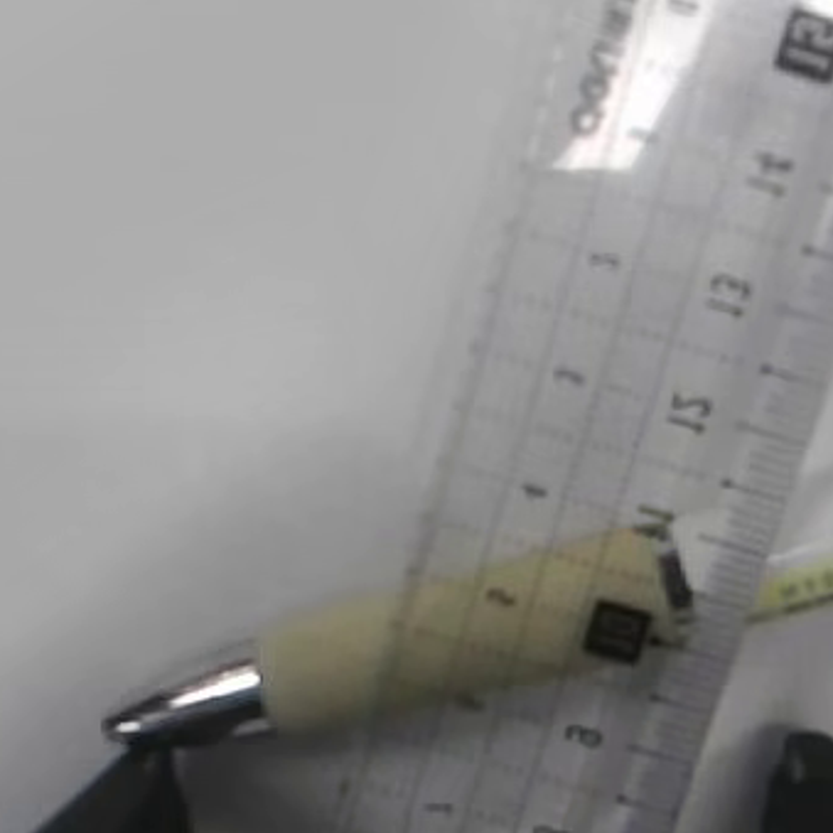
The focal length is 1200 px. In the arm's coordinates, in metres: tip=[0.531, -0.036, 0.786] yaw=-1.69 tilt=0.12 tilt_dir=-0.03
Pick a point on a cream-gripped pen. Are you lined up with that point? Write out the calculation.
Cream-gripped pen: pixel (426, 649)
Going straight down, the gripper lands at: (467, 774)
Offset right in the picture ~ -0.003 m
Offset up in the picture ~ 0.019 m
Picture right, in the arm's axes = (cos(yaw), sin(yaw)) = (cos(-1.69), sin(-1.69)) = (-0.119, -0.993)
Picture up, in the arm's axes = (-sin(yaw), cos(yaw)) = (0.993, -0.119)
Move = offset right * picture right + offset up * picture up = -0.003 * (-0.119, -0.993) + 0.019 * (0.993, -0.119) = (0.019, 0.001) m
Goal = tip + move = (0.531, -0.036) + (0.019, 0.001) = (0.550, -0.035) m
Length of the move = sqrt(0.019**2 + 0.001**2) = 0.019 m
Lined up (within 0.02 m)? 0.019 < 0.02, so yes
